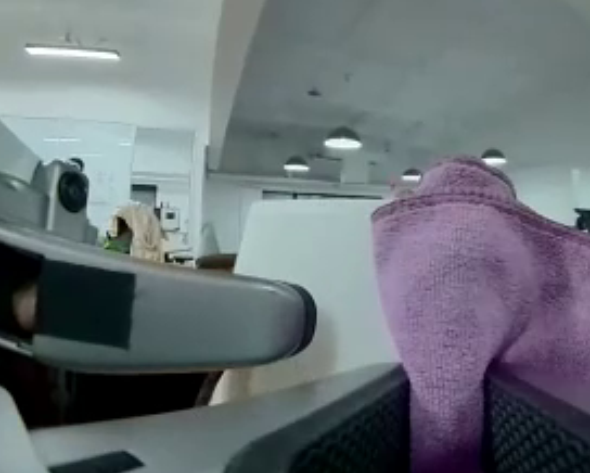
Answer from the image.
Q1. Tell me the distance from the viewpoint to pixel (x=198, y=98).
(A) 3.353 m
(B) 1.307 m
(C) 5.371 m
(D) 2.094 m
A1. C

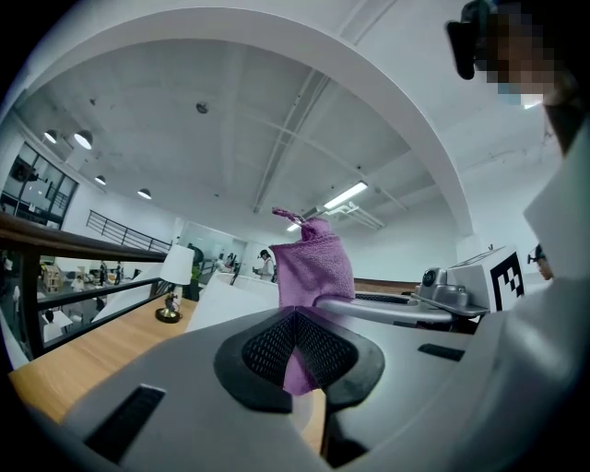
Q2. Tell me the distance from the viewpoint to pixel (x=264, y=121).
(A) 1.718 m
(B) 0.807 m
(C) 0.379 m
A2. A

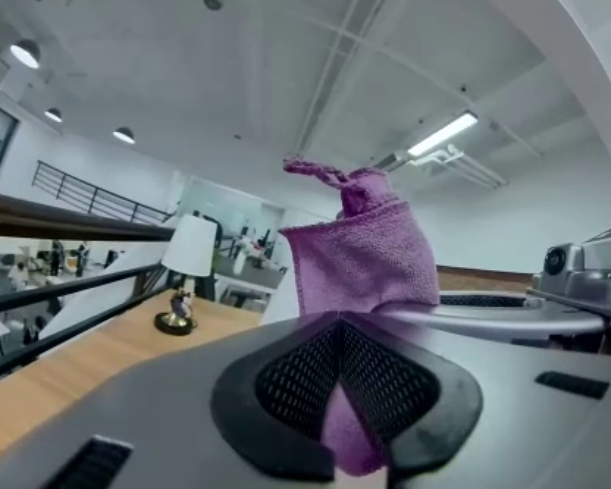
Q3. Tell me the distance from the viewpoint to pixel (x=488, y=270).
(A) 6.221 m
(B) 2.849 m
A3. B

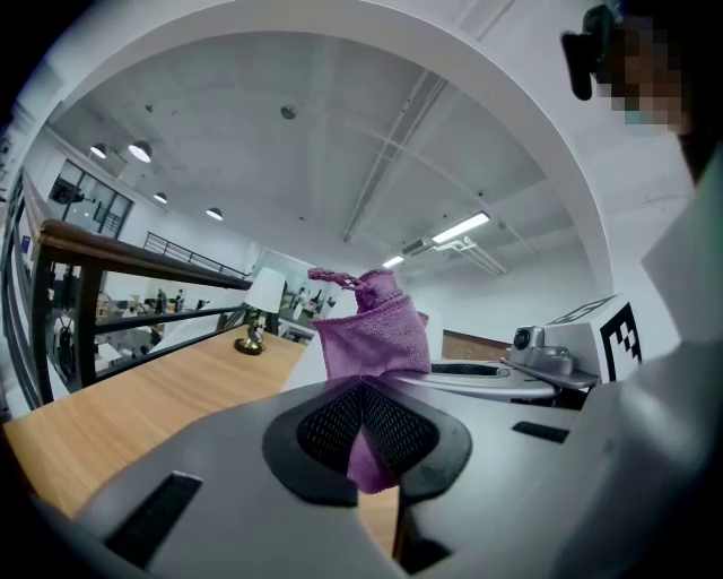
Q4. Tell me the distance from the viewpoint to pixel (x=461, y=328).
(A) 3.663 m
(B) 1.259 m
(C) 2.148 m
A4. A

